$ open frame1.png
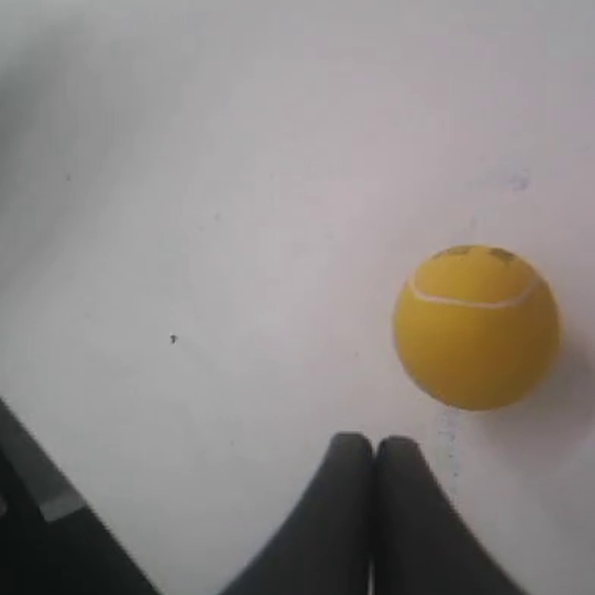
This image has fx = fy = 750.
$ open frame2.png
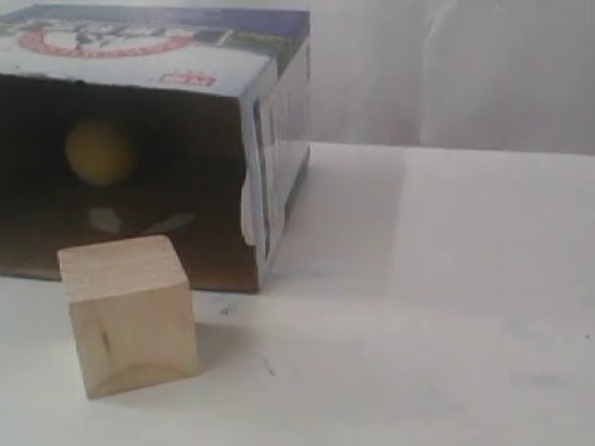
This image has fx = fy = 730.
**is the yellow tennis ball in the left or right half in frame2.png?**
Left

